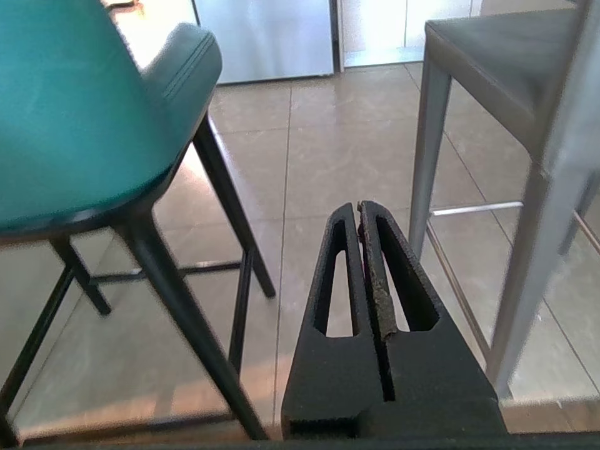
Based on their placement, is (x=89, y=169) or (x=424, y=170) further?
(x=424, y=170)

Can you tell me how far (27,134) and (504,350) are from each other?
0.57 m

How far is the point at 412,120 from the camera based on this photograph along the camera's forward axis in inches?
65.06

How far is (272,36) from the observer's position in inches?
77.67

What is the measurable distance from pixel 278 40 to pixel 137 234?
1803 millimetres

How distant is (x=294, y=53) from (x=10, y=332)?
1.70m

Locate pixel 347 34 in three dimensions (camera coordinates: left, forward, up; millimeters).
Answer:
(-254, 2080, 992)

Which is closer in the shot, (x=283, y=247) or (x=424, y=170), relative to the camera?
(x=424, y=170)

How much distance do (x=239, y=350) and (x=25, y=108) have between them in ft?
1.63

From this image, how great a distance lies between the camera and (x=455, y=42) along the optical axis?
55.8 centimetres

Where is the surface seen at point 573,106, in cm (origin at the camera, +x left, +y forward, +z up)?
(-23.0, 31.9, 10.0)

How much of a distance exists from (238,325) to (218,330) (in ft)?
0.87

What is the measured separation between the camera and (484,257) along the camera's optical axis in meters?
1.01

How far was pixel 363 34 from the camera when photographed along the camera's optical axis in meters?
2.08

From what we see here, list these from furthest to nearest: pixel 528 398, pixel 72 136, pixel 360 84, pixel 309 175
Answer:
pixel 360 84 > pixel 309 175 > pixel 528 398 > pixel 72 136

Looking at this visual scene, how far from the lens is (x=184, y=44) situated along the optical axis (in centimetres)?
50.6

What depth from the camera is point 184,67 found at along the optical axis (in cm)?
46.7

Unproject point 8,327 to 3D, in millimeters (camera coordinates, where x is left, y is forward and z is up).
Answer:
(577, 835, -205)

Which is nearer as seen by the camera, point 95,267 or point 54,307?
point 54,307

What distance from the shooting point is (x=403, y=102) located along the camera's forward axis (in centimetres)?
177.9

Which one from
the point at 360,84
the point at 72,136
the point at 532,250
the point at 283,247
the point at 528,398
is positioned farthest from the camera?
the point at 360,84

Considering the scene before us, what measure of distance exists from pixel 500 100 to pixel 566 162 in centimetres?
12.1

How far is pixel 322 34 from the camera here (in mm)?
1973
